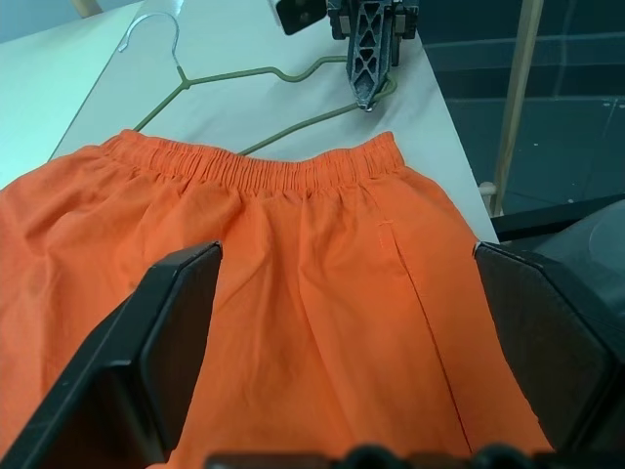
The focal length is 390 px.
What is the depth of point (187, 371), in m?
0.076
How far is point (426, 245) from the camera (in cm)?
19.6
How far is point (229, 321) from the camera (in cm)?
19.7
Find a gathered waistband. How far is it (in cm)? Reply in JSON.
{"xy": [376, 158], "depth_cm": 24.8}
